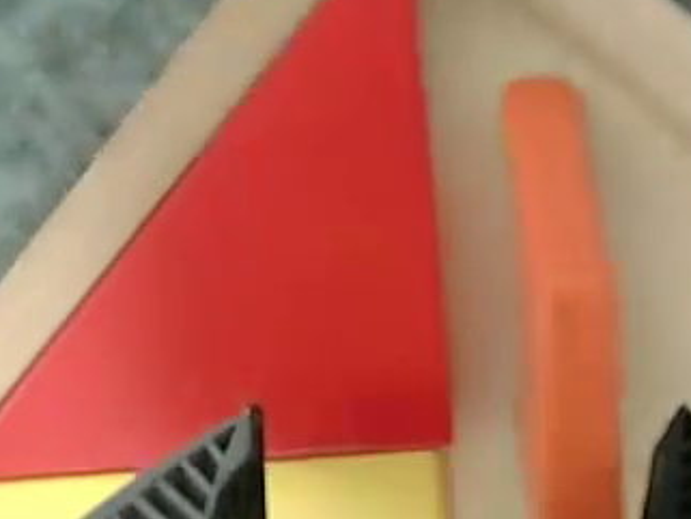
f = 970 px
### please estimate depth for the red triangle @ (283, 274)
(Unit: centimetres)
The red triangle @ (283, 274) lies at roughly 12.4 centimetres from the camera.

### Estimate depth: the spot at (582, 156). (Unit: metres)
Looking through the camera, the spot at (582, 156) is about 0.117 metres away.

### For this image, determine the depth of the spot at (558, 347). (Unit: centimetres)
Measured from the camera, the spot at (558, 347) is 10.3 centimetres away.

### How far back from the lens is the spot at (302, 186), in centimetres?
From where the picture was taken, the spot at (302, 186) is about 12.3 centimetres away.

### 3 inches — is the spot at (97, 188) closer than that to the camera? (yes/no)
no

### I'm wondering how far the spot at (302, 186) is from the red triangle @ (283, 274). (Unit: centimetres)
A string stretched from the red triangle @ (283, 274) to the spot at (302, 186) would measure 1.2 centimetres.

